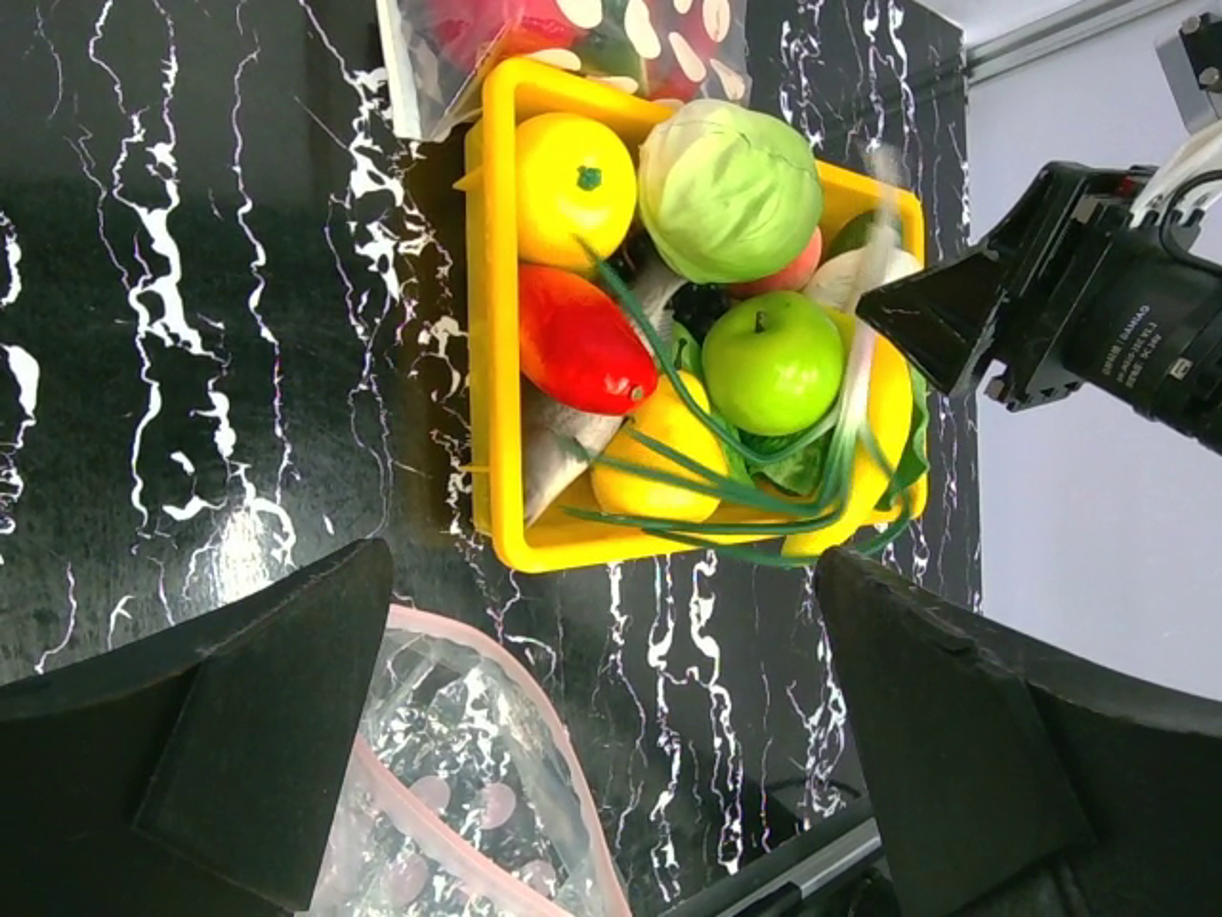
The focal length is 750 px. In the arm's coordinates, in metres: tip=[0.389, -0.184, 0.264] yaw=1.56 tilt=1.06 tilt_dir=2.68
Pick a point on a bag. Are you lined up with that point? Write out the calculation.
Bag: pixel (434, 774)
Where the gripper would land if lowered vertically: (274, 517)
Error right in the image ≈ 0.084 m
Error up in the image ≈ -0.138 m
Image right, in the arm's axes = (cos(yaw), sin(yaw)) = (cos(1.56), sin(1.56)) = (0.011, 1.000)
Image up, in the arm's axes = (-sin(yaw), cos(yaw)) = (-1.000, 0.011)
Move = error right * image right + error up * image up = 0.084 * (0.011, 1.000) + (-0.138) * (-1.000, 0.011) = (0.139, 0.082) m
New position = tip + move = (0.389, -0.184) + (0.139, 0.082) = (0.528, -0.102) m
Length of the move = sqrt(0.139^2 + 0.082^2) = 0.161 m
Lined up (within 0.02 m)? 0.161 >= 0.02, so no
